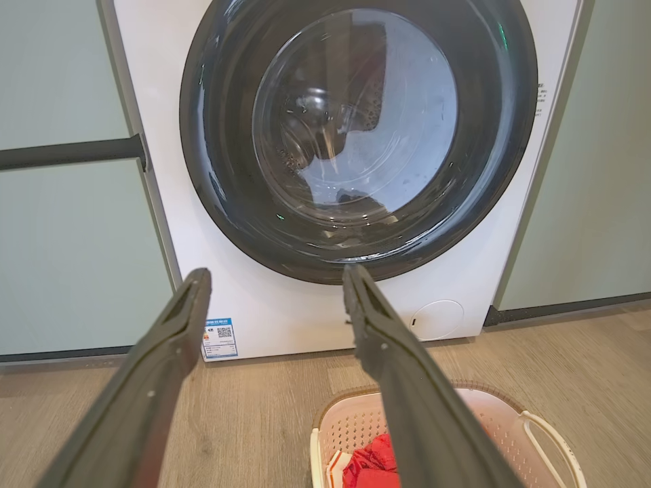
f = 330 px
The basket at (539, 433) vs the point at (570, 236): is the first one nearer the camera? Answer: yes
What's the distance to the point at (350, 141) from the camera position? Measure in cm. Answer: 50.7 centimetres
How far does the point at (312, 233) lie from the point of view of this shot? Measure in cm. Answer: 54.3 centimetres
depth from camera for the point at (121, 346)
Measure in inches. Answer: 25.6 inches
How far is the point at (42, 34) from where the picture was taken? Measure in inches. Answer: 13.8 inches
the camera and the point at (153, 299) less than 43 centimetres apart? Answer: no
